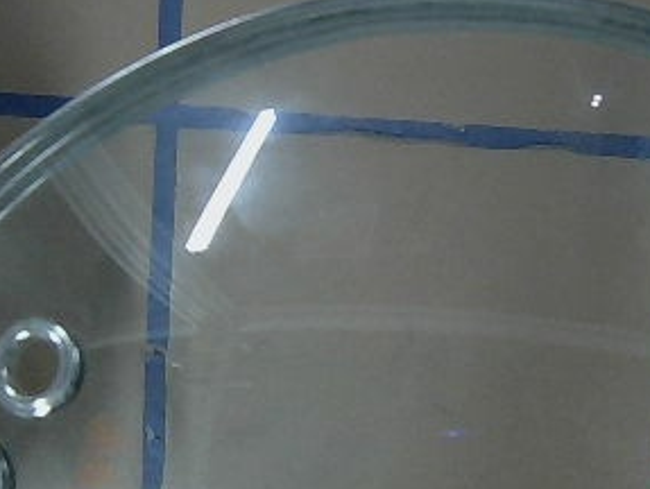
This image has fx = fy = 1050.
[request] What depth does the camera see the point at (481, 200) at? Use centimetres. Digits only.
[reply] 46
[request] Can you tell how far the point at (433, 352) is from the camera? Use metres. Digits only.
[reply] 0.47
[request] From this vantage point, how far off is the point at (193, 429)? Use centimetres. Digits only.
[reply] 49
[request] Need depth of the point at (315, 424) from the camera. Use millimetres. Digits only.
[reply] 477
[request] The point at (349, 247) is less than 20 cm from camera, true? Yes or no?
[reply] No.
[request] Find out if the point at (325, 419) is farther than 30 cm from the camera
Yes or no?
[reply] Yes.
